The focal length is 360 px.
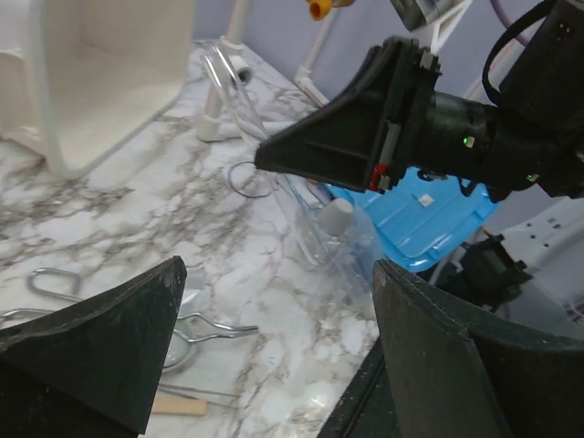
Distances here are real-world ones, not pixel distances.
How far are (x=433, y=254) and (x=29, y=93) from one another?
1.927ft

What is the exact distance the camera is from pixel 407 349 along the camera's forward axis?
0.10m

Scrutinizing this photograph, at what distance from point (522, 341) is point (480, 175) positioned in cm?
22.3

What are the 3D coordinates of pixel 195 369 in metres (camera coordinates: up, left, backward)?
(-0.151, 0.102, -0.369)

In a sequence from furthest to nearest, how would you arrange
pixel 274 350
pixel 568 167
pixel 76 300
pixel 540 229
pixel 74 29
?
pixel 74 29 → pixel 540 229 → pixel 274 350 → pixel 76 300 → pixel 568 167

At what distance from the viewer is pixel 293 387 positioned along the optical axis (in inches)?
15.80

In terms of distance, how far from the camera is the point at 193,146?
0.59 meters

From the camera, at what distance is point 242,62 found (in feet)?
1.64

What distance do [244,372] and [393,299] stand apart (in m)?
0.32

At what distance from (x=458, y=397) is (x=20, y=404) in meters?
0.08

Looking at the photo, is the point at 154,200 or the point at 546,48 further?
the point at 154,200

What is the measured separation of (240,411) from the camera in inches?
14.23

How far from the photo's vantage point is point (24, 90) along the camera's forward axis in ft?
1.12

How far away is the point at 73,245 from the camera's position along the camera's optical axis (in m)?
0.40

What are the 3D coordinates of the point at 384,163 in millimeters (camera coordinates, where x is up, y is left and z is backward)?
(41, -62, -246)

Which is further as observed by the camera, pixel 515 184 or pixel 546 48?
pixel 515 184

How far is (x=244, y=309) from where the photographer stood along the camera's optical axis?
43.7 centimetres

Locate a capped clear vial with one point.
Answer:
[334,219]
